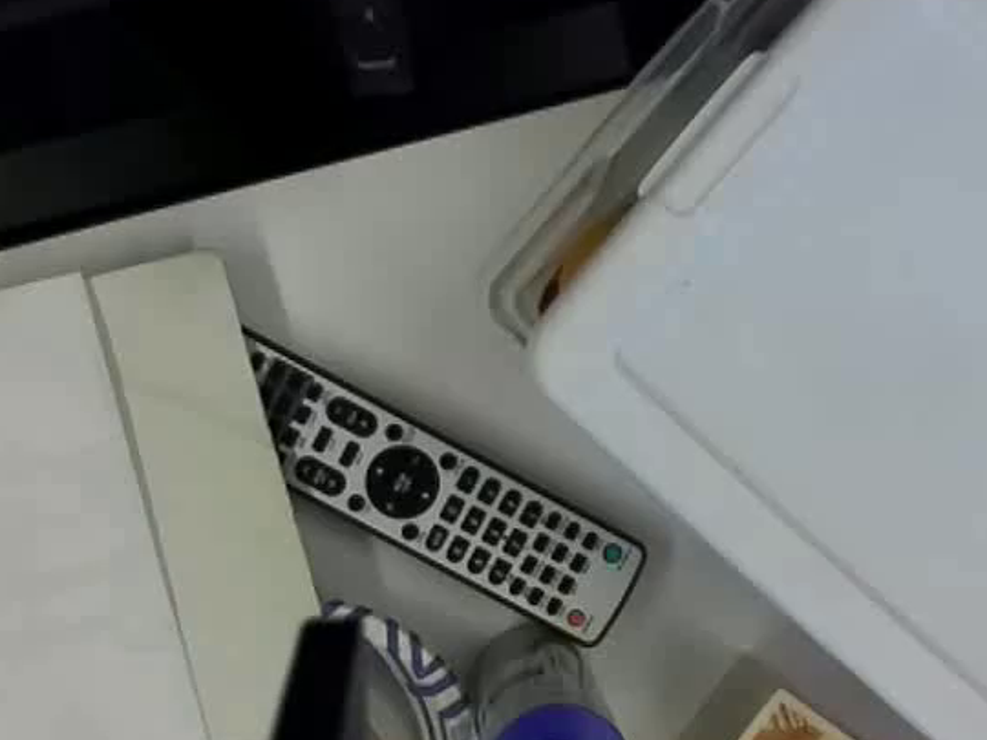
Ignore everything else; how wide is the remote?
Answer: ~1.9 inches
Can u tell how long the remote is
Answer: ~6.7 inches
